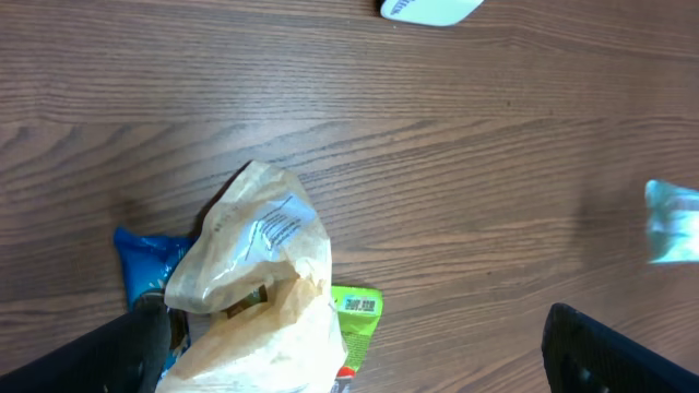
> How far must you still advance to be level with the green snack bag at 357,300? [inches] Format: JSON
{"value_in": 7.2}
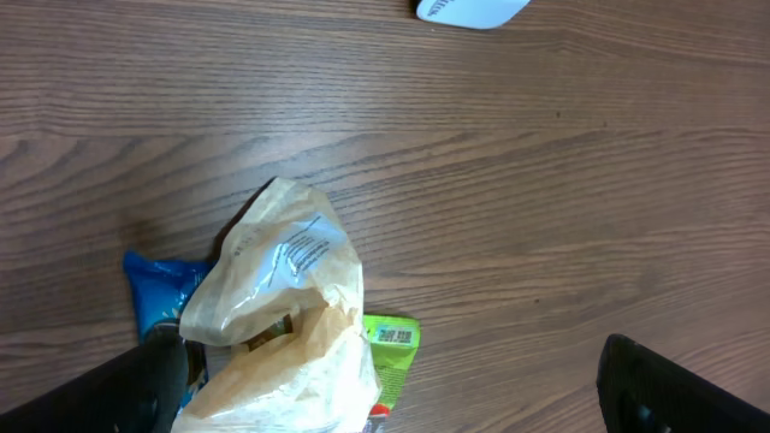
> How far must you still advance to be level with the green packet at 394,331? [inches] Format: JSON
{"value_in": 7.3}
